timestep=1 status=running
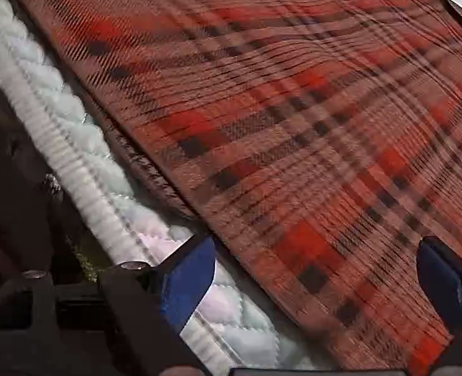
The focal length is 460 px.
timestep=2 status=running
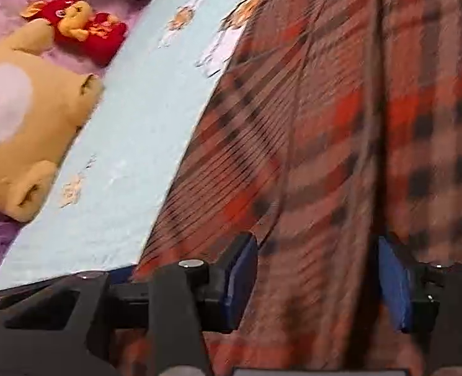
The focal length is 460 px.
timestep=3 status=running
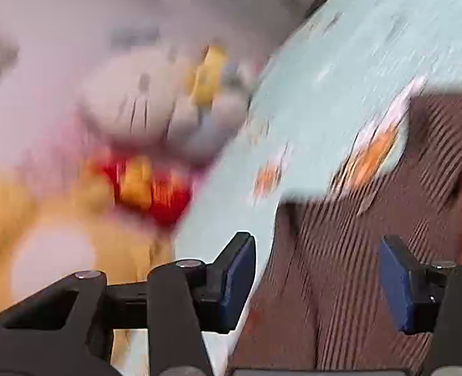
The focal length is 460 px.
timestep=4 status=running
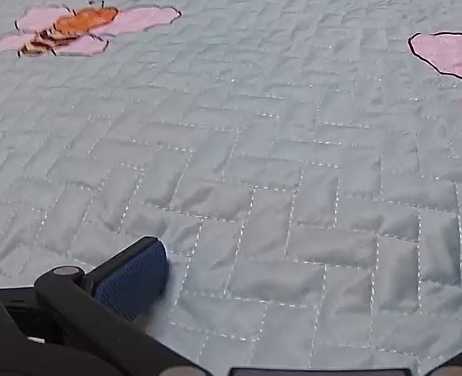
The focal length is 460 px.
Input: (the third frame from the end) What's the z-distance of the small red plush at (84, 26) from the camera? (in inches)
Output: 52.3 in
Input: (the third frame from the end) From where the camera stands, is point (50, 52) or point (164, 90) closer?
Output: point (164, 90)
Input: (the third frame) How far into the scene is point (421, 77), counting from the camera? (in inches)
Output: 16.8 in
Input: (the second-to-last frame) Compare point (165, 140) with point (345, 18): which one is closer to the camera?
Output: point (345, 18)
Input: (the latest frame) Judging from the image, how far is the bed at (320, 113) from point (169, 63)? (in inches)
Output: 3.7 in
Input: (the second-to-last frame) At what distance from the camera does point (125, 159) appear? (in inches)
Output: 58.6 in
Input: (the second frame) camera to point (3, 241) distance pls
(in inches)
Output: 40.5 in
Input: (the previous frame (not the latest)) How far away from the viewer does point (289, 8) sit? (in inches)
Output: 99.8 in
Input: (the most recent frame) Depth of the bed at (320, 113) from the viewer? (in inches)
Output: 7.8 in
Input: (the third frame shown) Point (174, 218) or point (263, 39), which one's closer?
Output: point (174, 218)
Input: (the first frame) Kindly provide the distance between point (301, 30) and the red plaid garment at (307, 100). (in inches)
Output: 3.8 in
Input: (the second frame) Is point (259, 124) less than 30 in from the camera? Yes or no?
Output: yes
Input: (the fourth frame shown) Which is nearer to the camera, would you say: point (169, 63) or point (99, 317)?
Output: point (99, 317)
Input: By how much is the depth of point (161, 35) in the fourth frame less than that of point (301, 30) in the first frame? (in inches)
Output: 2.6 in
